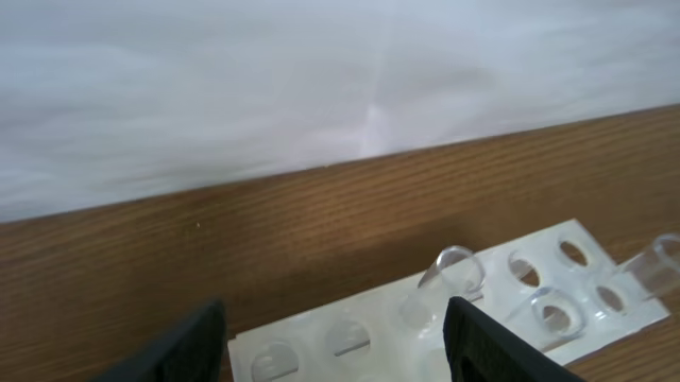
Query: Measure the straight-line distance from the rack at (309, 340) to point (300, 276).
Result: 4.7 in
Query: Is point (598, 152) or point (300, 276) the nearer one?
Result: point (300, 276)
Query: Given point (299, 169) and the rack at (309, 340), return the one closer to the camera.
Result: the rack at (309, 340)
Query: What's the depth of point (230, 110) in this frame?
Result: 9.7 in
